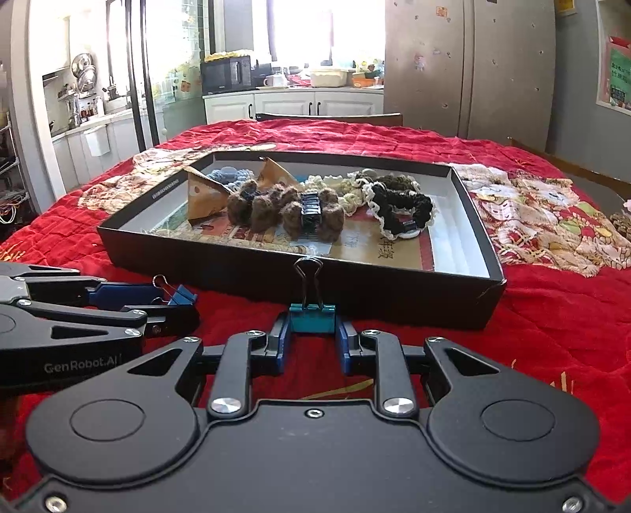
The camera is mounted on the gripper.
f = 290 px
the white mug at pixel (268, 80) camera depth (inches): 73.9
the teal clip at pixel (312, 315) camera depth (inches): 5.7
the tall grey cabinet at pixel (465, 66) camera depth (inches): 42.3
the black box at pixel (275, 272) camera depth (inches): 6.9
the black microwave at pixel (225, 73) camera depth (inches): 72.2
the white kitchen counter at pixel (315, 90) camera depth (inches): 67.6
